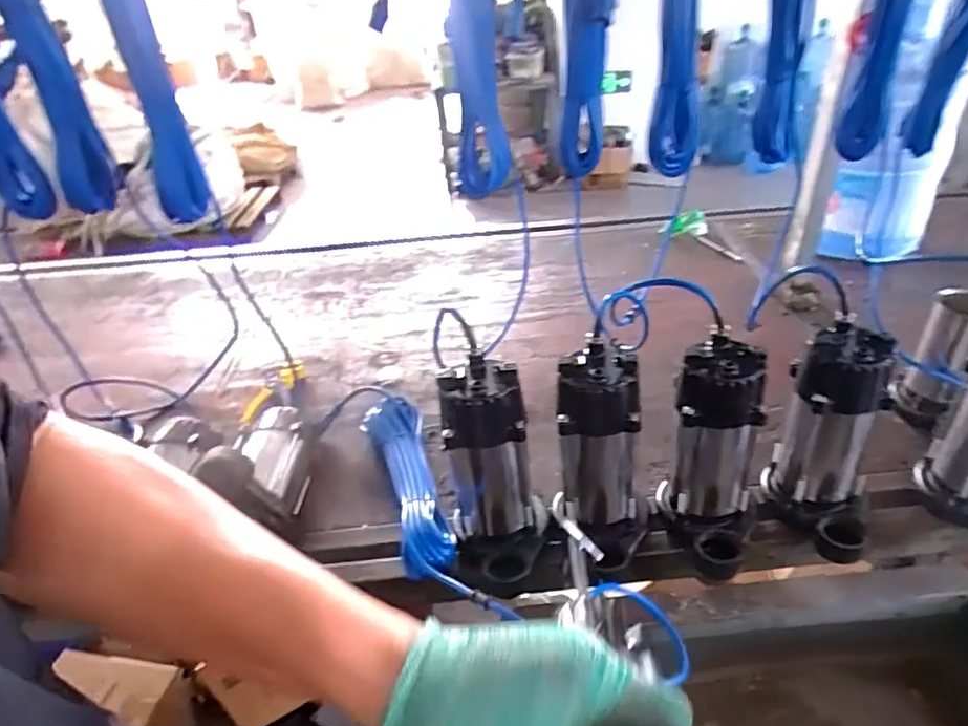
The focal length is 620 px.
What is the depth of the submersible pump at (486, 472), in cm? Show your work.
Edge pixels: (474, 352), (507, 592)
Physical size ≈ 27.7 cm
Size in the image = √((507 − 474)² + (592 − 352)²) = 242 px
Distance = focal length × physical size ÷ size in the image = 620 × 27.7 ÷ 242 = 71.0 cm
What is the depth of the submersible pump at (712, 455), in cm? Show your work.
Edge pixels: (731, 334), (695, 572)
Physical size ≈ 27.2 cm
Size in the image = √((731 − 695)² + (572 − 334)²) = 241 px
Distance = focal length × physical size ÷ size in the image = 620 × 27.2 ÷ 241 = 70.0 cm
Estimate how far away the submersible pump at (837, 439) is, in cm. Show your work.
Edge pixels: (859, 325), (820, 556)
Physical size ≈ 26.3 cm
Size in the image = √((859 − 820)² + (556 − 325)²) = 234 px
Distance = focal length × physical size ÷ size in the image = 620 × 26.3 ÷ 234 = 69.7 cm
